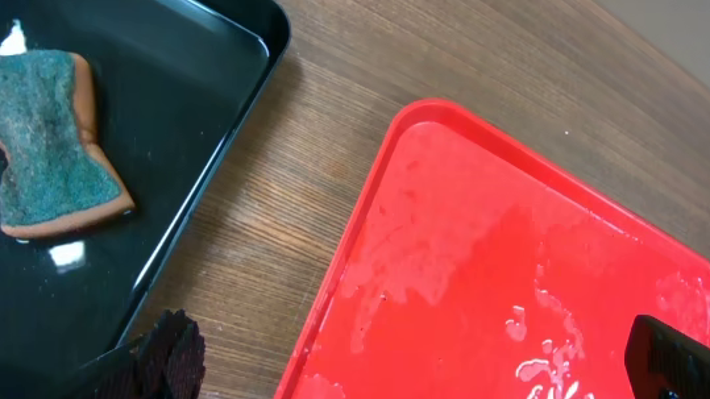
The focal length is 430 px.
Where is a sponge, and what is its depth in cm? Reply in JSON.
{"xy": [63, 192], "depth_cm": 21.0}
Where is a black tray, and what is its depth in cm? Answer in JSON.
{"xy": [178, 33], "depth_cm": 27.8}
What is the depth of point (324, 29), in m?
0.33
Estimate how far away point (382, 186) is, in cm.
31.7
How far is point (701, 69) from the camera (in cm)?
51.7
